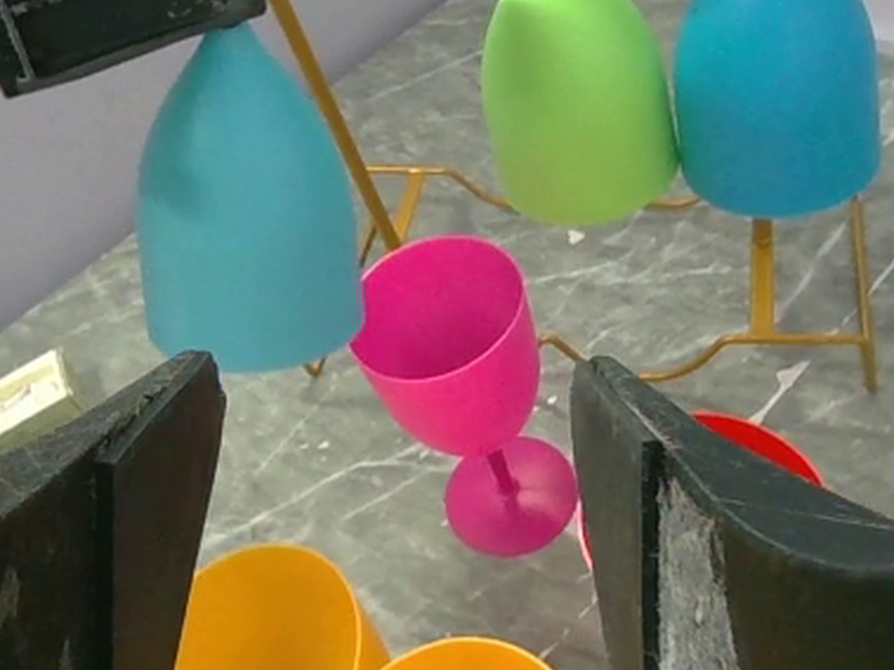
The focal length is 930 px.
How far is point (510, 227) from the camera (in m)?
0.665
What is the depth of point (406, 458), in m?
0.553
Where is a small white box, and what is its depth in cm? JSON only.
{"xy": [27, 402], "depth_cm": 62.4}
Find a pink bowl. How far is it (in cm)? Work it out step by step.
Position in the image: (447, 343)
Endpoints: (418, 242), (472, 455)
Span in the image = sqrt((472 - 418)**2 + (455 - 242)**2) = 220 px
Actual span ~ 10.1 cm
Distance from the camera = focal length * actual span / span in the image = 930 * 10.1 / 220 = 42.7 cm
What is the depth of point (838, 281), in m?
0.557
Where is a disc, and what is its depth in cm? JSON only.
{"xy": [515, 520], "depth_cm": 50.2}
